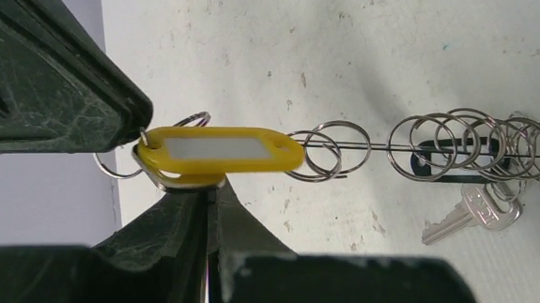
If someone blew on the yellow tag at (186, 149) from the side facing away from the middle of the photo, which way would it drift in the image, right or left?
Right
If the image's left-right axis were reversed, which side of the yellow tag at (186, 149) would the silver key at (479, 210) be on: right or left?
Left
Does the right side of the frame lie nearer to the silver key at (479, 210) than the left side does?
Yes
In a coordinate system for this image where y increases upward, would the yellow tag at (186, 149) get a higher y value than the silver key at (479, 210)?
Yes
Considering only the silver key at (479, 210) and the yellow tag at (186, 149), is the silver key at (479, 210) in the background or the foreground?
The background
